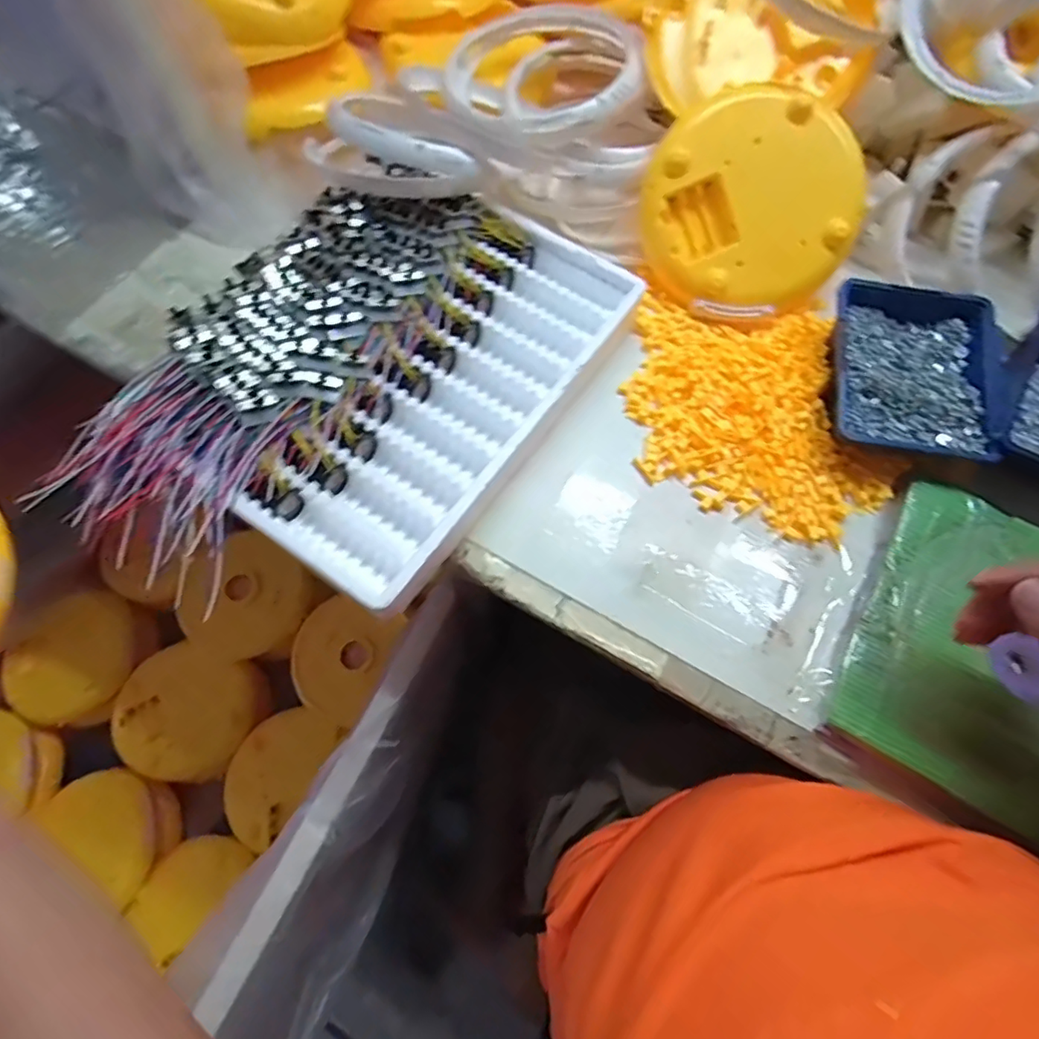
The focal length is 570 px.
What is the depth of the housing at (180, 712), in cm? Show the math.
Endpoints: (111, 713), (269, 712)
Real size: about 22.0 cm
Size in pixels = sqrt((269 - 111)^2 + (713 - 712)^2) = 158 px
Depth = focal length * real size / size in pixels = 570 * 22.0 / 158 = 79.4 cm
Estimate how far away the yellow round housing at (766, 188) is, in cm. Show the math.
Endpoints: (753, 85), (753, 319)
Real size: about 19.4 cm
Size in pixels = 319 - 85 = 234 px
Depth = focal length * real size / size in pixels = 570 * 19.4 / 234 = 47.3 cm
